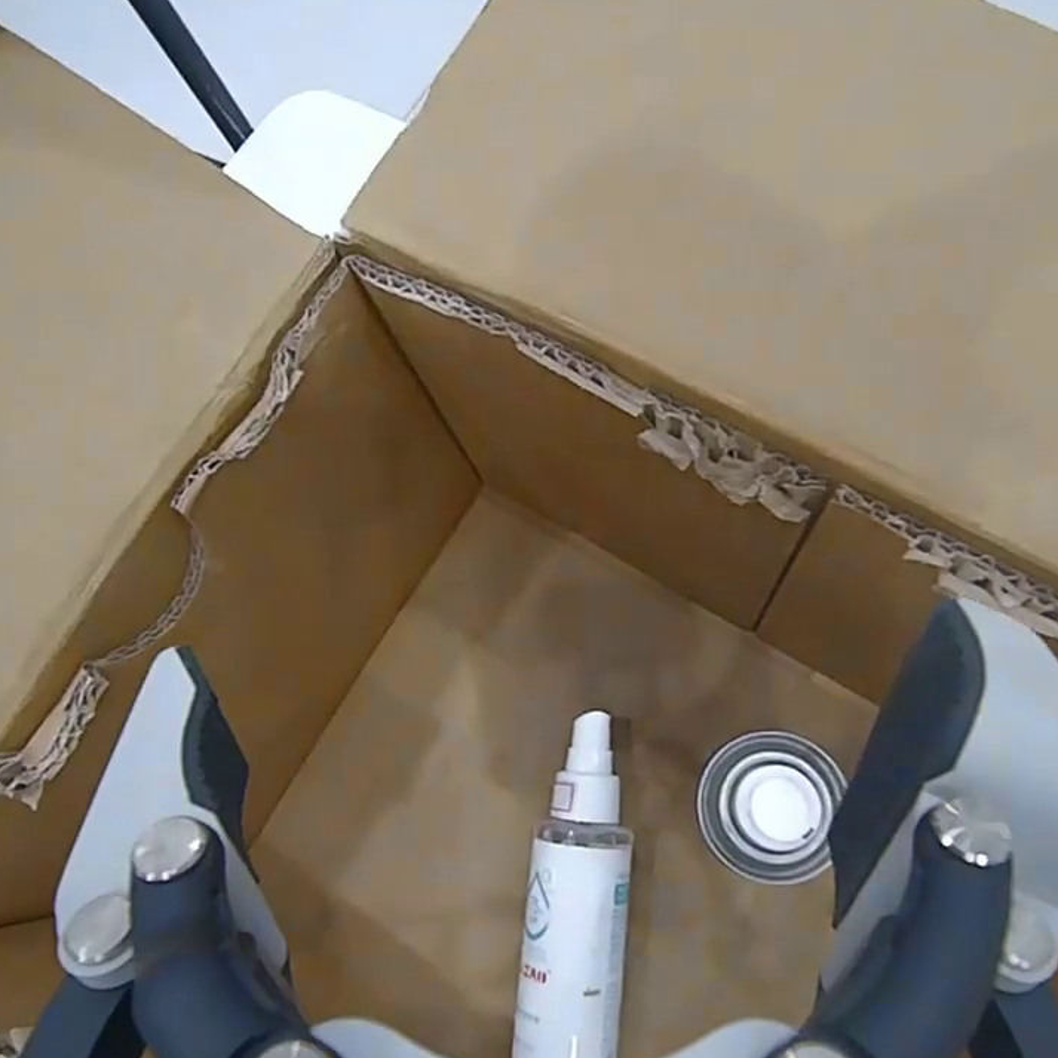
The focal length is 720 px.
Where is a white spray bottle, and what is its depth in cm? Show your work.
Pixel: (576, 935)
Opposite edges: (527, 891), (628, 900)
Size in pixels = √((628 - 527)² + (900 - 891)²) = 101 px
True size ≈ 3.7 cm
Distance from the camera = focal length · true size / size in pixels = 720 · 3.7 / 101 = 26.4 cm
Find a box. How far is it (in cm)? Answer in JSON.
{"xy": [576, 434], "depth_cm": 22.2}
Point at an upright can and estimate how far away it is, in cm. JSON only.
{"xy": [770, 809], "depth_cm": 28.7}
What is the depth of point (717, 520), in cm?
22.0
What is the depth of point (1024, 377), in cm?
15.1
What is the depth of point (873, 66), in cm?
16.7
